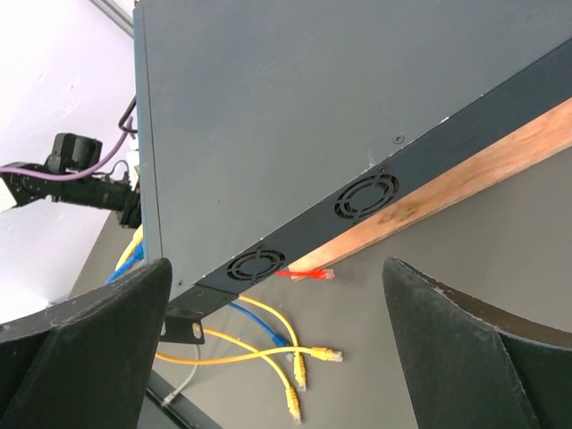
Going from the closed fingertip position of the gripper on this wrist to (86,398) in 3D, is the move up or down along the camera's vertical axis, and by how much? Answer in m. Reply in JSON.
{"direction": "down", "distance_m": 0.024}

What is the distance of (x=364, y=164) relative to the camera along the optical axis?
17.3 centimetres

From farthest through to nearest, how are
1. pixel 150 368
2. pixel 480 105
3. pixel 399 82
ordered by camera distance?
pixel 399 82 > pixel 480 105 > pixel 150 368

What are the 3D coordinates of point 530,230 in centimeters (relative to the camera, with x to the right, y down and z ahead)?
(27.9, 1.4, 39.5)

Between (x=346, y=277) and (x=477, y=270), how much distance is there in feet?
0.542

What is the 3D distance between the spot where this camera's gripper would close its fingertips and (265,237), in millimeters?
48

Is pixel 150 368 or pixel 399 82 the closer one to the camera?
pixel 150 368

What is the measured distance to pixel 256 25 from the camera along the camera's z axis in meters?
0.276

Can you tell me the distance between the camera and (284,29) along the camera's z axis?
0.827ft

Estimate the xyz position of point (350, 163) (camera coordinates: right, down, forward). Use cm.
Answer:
(3.3, -2.8, 17.8)

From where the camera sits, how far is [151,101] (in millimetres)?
339

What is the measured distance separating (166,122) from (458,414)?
0.295 metres

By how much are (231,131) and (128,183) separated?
0.482 m

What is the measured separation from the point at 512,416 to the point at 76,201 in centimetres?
67.7

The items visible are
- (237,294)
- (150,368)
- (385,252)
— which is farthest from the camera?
(385,252)

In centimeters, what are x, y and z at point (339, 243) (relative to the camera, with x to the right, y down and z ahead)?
(7.7, 3.8, 50.7)

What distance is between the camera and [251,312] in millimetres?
556

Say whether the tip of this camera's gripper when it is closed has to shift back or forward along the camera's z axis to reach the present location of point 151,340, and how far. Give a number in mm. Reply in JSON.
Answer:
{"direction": "back", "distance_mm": 24}

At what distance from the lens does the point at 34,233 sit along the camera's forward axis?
842 millimetres

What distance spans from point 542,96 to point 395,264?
110mm

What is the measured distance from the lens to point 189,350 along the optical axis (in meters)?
0.595

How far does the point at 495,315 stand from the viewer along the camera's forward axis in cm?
8.8

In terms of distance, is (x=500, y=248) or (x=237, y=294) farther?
(x=500, y=248)

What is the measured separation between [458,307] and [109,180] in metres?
0.670

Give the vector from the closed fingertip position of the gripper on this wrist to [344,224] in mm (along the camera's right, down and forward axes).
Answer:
(38, -16, 59)

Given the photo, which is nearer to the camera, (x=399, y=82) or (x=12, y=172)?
(x=399, y=82)

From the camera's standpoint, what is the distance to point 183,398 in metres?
0.569
